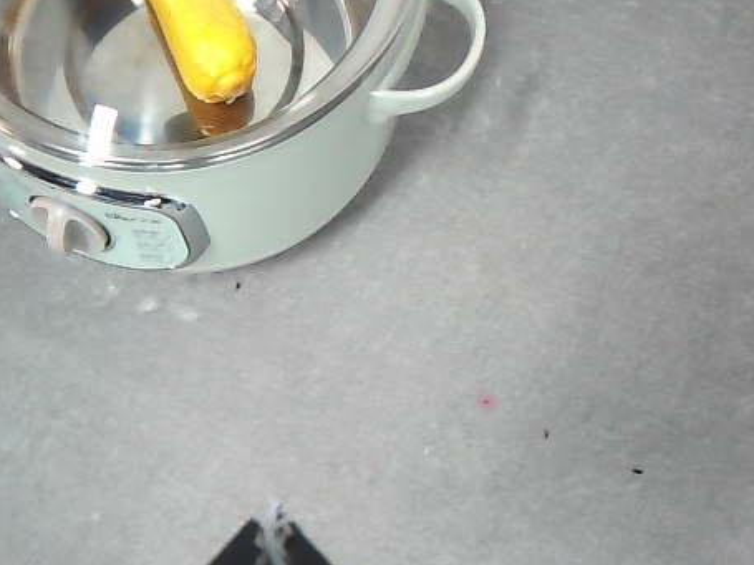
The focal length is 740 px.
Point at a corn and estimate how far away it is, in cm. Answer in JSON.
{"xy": [206, 45], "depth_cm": 36.4}
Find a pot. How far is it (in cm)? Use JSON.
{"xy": [212, 197], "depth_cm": 33.2}
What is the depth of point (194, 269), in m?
0.397
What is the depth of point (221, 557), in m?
0.111
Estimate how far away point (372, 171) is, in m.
0.411
